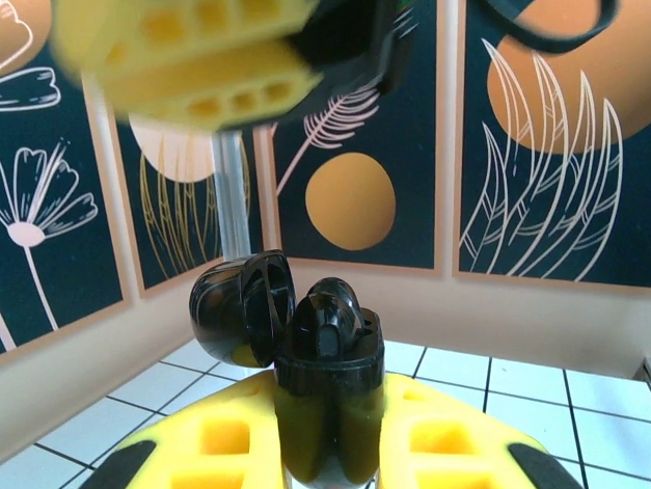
larger camera distance the black charging case located at (330, 391) or the point at (169, 282) = the point at (169, 282)
larger camera distance the point at (265, 435) or the point at (415, 323) = the point at (415, 323)
larger camera distance the point at (79, 119) or the black earbud located at (334, 307) = the point at (79, 119)
larger camera distance the point at (179, 245) or the point at (459, 360) = the point at (179, 245)
camera-to-point at (146, 247) distance = 68.0 cm
distance the black charging case located at (330, 391) to the point at (459, 360) = 62.0 cm
